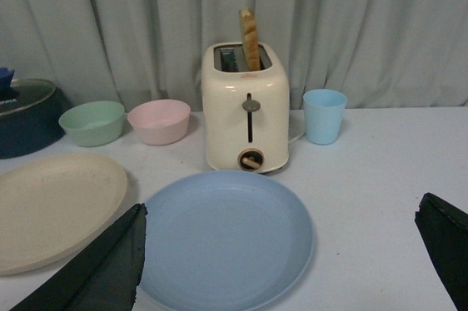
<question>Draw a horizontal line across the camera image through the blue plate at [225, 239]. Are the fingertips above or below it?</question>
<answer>above</answer>
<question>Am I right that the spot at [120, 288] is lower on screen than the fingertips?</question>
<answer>yes</answer>
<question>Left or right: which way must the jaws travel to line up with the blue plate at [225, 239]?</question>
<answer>left</answer>
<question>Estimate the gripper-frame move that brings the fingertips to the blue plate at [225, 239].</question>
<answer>29 mm to the left / 257 mm down / 216 mm forward</answer>
